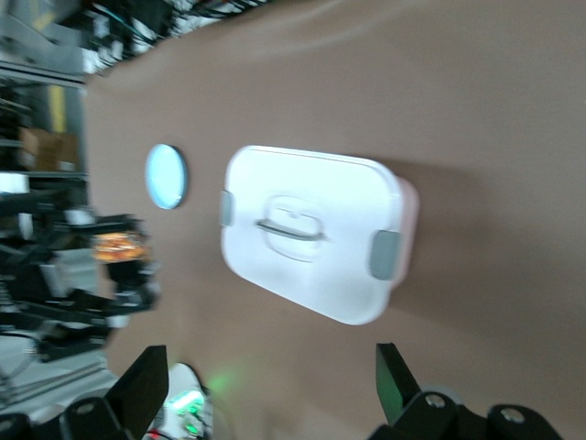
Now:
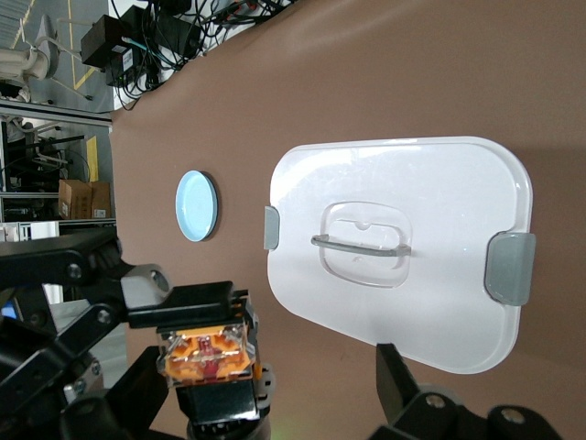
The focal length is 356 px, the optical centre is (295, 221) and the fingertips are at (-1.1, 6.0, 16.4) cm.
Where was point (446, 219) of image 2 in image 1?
[348, 217]
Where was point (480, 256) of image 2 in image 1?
[365, 245]
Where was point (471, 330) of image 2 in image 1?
[358, 296]
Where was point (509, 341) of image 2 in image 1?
[381, 304]
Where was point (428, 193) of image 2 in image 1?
[338, 197]
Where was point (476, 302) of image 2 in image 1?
[361, 277]
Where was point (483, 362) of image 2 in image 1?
[363, 318]
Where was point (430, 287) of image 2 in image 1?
[335, 264]
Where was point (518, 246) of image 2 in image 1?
[390, 240]
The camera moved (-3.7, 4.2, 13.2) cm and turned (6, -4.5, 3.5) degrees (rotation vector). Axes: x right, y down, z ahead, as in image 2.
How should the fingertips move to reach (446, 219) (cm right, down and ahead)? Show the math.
Match in image 1: (348, 217)
Lens distortion: small
Without the rotation = (348, 217) rotated by (-6, 4.5, -3.5) degrees = (378, 250)
Shift in x = 378 - 446 = -68 px
Pixels from centre = 378 - 295 = 83 px
Depth = (focal length * move right - pixels from centre * move ahead) / shift = (356 * (-3.7) - 83 * 13.2) / (-68) = (-1317.2 - 1095.6) / (-68) = -2412.8 / (-68) = 35.5 cm
Right of the camera = (x - centre x) * depth / focal length = (446 - 295) * 35.5 / 356 = 15.1 cm
Down from the camera = (y - centre y) * depth / focal length = (219 - 221) * 35.5 / 356 = -0.2 cm
From the fingertips = (right, down, depth) - fingertips = (15.1, -0.2, 35.5) - (-1.1, 6.0, 16.4) = (16.2, -6.2, 19.1) cm
Between the fingers? no
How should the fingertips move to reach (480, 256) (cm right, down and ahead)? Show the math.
Match in image 1: (365, 245)
Lens distortion: small
Without the rotation = (365, 245) rotated by (-6, 4.5, -3.5) degrees = (398, 278)
Shift in x = 398 - 480 = -82 px
Pixels from centre = 398 - 295 = 103 px
Depth = (focal length * move right - pixels from centre * move ahead) / shift = (356 * (-3.7) - 103 * 13.2) / (-82) = (-1317.2 - 1359.6) / (-82) = -2676.8 / (-82) = 32.6 cm
Right of the camera ~ 17.1 cm
Down from the camera ~ 3.2 cm
From the fingertips = (right, down, depth) - fingertips = (17.1, 3.2, 32.6) - (-1.1, 6.0, 16.4) = (18.2, -2.8, 16.2) cm
Between the fingers? no
